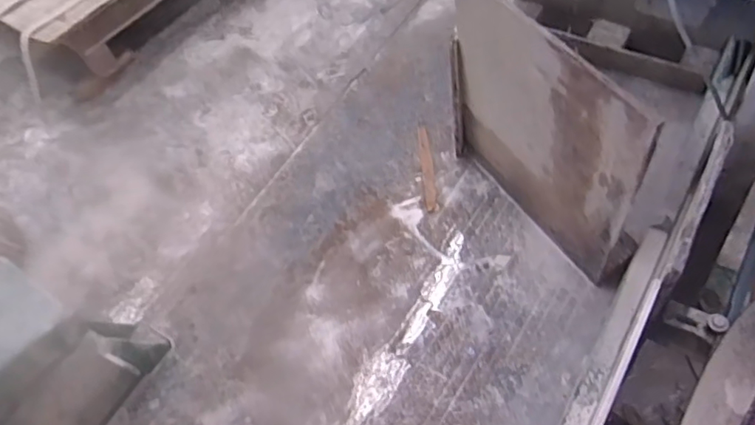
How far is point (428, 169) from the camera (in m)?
1.648
